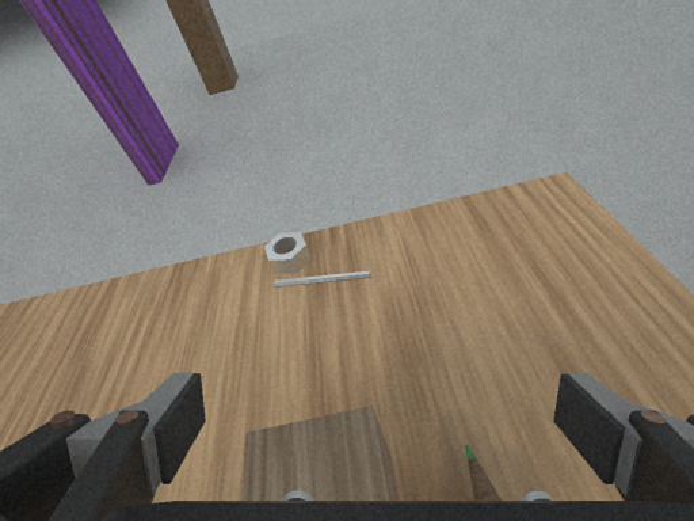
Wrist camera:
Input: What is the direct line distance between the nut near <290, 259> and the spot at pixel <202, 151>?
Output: Roughly 2.30 meters.
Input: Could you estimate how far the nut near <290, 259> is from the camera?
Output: It's roughly 0.23 meters from the lens.
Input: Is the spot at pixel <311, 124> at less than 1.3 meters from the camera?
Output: No.
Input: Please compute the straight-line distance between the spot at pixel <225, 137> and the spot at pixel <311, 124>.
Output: Approximately 0.57 meters.
